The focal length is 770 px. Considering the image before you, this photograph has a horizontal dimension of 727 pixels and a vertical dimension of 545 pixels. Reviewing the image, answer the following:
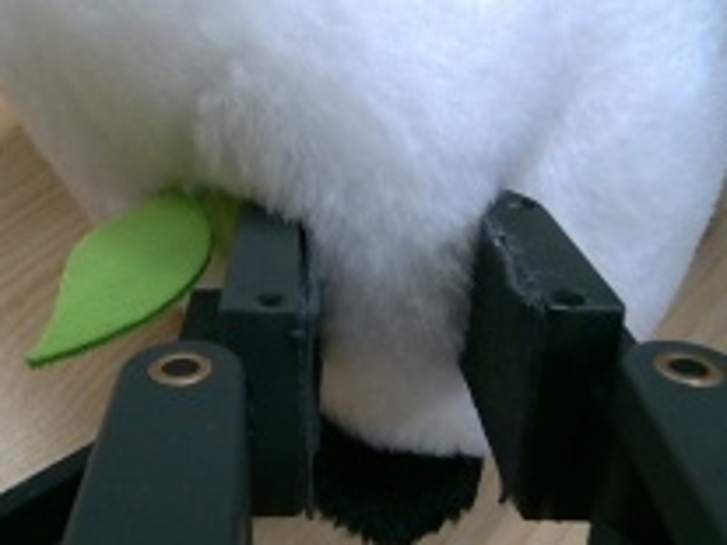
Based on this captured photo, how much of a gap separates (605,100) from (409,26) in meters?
0.04

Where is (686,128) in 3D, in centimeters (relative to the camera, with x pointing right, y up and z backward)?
(5.0, 2.3, -12.2)

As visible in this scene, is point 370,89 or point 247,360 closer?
point 247,360

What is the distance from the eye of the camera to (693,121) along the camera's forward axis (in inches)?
4.80

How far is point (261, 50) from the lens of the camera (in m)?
0.10

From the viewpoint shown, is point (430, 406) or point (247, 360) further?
point (430, 406)

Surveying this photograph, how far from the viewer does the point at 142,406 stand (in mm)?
67

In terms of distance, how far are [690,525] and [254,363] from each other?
0.135 ft

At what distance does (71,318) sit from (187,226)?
19mm

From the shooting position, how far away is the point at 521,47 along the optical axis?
10.6cm

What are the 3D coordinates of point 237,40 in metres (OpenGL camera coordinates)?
(-0.017, 0.032, -0.101)

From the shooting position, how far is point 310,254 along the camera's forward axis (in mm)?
96

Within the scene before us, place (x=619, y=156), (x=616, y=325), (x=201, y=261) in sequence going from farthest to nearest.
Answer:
(x=619, y=156) > (x=201, y=261) > (x=616, y=325)

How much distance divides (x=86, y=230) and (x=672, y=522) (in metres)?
0.13

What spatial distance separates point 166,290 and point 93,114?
0.04 m

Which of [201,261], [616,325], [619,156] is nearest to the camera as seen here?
[616,325]

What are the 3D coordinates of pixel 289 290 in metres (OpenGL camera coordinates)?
(-0.008, -0.002, -0.080)

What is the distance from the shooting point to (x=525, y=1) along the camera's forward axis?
10.5 cm

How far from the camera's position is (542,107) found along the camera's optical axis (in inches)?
4.39

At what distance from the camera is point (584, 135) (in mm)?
117

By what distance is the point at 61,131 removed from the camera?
0.12 metres

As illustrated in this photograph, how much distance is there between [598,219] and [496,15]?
0.04 m

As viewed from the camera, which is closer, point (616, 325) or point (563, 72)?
point (616, 325)
